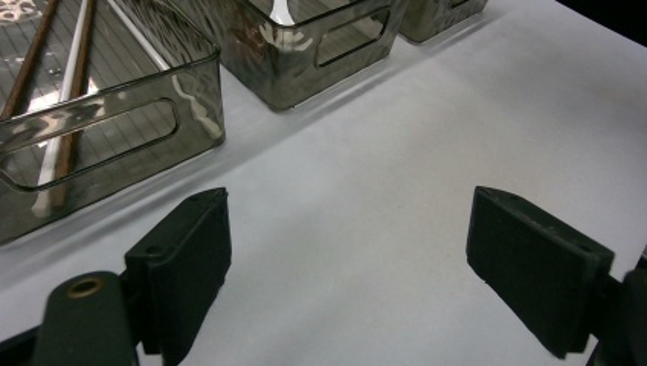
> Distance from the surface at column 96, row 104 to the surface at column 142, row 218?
7.7 cm
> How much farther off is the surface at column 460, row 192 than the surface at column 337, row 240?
3.6 cm
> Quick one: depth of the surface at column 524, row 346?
19.8 cm
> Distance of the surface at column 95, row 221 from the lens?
19.9 cm
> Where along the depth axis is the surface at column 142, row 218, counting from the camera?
20.5 cm
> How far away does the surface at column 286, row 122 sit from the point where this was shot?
26.6 cm
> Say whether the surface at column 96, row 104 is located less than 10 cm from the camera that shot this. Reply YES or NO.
NO
